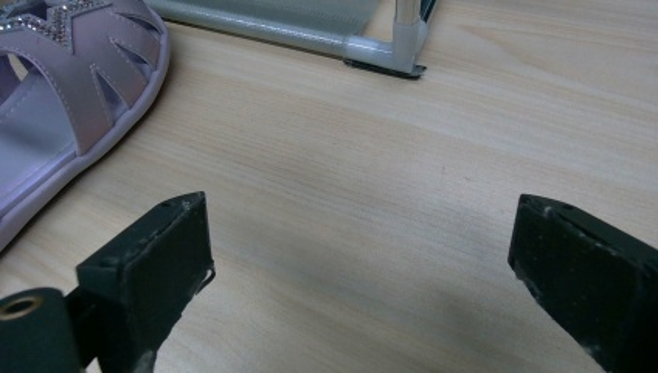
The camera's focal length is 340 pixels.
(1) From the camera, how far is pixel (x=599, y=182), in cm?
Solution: 13.0
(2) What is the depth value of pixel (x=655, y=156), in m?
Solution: 0.133
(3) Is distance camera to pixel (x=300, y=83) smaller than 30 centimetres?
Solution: yep
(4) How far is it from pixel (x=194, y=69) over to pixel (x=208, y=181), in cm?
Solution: 7.2
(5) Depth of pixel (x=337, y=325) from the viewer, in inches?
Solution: 4.6
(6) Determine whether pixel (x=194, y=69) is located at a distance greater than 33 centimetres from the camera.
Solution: nope
